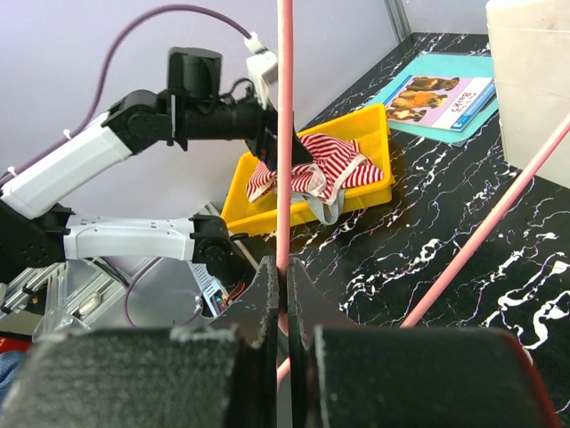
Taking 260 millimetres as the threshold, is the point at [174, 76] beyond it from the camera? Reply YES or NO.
YES

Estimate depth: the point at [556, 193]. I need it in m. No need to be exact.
That's 0.49 metres.

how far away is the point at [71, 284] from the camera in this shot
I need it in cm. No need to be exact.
I'd estimate 104 centimetres.

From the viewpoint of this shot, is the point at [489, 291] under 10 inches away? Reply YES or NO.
NO

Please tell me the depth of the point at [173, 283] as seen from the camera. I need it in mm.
801 millimetres from the camera.

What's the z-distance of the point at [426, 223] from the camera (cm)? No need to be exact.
57 centimetres or so.

